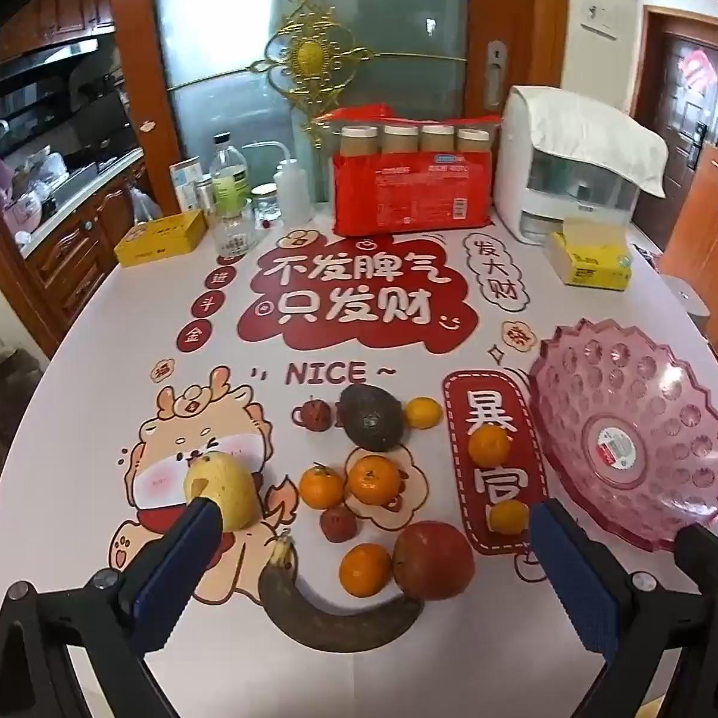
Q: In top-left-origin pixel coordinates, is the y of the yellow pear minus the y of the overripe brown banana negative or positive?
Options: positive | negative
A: negative
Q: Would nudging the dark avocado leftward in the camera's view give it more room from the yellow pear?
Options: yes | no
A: no
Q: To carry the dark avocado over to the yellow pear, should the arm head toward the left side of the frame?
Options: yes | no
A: yes
